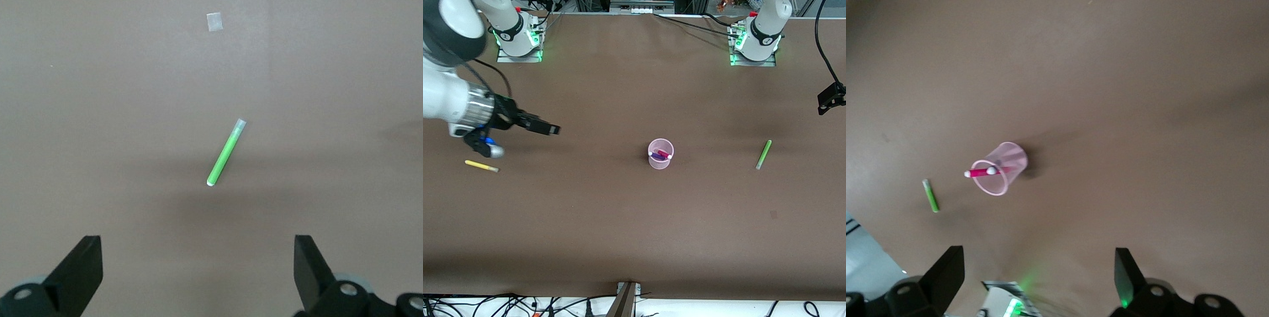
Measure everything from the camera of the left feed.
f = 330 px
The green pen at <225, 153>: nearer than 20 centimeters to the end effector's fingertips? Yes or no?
No
